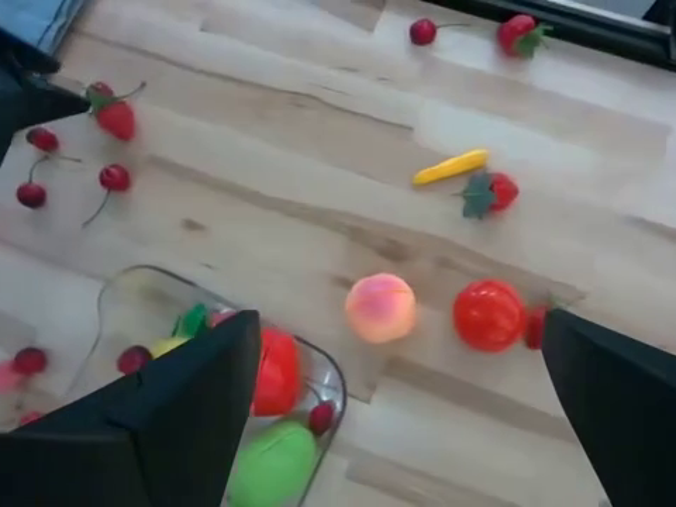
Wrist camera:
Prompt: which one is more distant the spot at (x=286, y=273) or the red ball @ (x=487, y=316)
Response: That's the spot at (x=286, y=273).

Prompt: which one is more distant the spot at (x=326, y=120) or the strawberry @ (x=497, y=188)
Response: That's the spot at (x=326, y=120).

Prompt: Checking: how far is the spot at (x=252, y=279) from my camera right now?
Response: Around 39.5 cm.

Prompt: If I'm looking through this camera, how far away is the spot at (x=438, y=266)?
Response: Around 37.6 cm.

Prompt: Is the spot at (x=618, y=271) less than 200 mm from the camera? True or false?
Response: false

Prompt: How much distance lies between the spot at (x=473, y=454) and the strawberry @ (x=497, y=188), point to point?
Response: ~20.5 cm

